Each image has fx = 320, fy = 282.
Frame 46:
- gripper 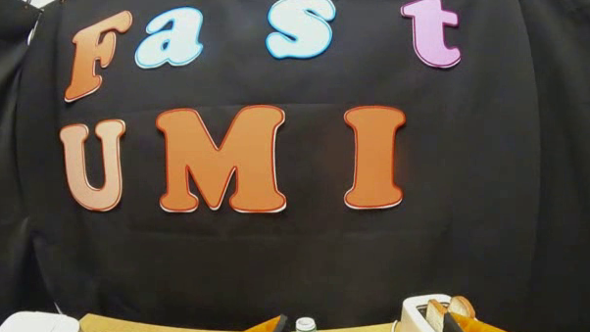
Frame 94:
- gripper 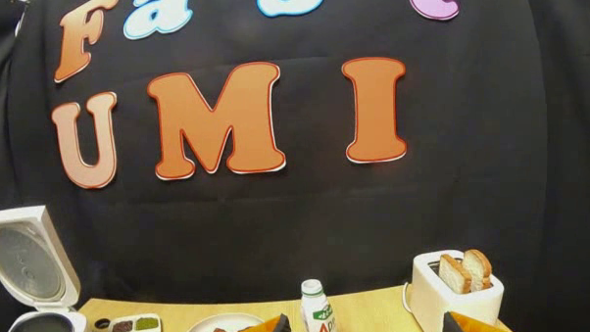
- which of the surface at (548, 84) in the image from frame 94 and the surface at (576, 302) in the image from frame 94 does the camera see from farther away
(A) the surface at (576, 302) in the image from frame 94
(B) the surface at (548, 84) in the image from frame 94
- (B)
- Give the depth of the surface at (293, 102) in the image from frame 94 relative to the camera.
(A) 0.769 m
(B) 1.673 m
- (A)
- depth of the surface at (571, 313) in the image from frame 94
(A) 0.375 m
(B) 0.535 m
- (B)
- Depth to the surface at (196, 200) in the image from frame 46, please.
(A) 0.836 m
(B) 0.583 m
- (A)
